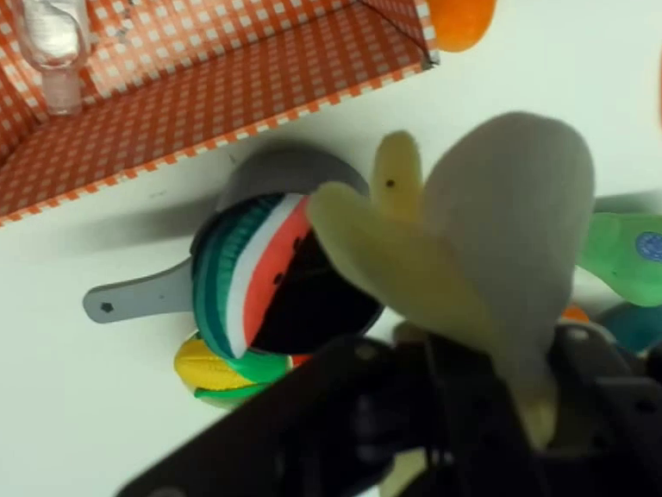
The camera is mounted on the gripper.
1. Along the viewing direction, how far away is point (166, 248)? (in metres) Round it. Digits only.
0.45
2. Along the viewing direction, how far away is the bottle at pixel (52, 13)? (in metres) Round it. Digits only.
0.35
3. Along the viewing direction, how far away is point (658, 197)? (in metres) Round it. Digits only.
0.45
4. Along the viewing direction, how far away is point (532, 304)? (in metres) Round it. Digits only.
0.13
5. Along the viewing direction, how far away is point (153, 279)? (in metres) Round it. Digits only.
0.40
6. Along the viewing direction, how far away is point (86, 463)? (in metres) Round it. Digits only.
0.56
